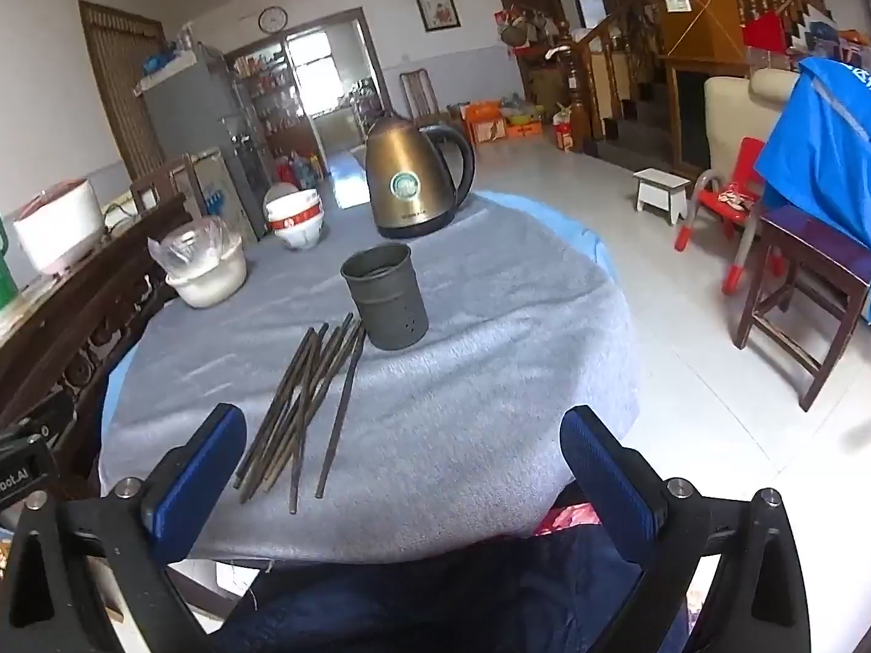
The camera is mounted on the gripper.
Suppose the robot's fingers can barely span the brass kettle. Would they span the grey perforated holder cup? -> yes
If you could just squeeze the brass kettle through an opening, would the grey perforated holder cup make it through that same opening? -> yes
